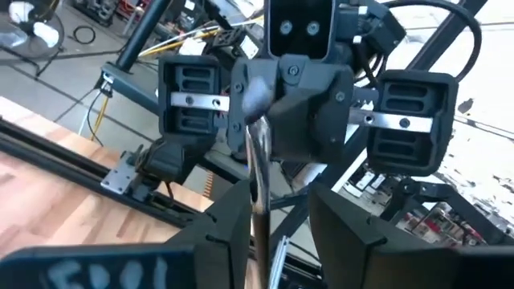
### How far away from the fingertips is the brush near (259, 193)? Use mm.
about 17mm

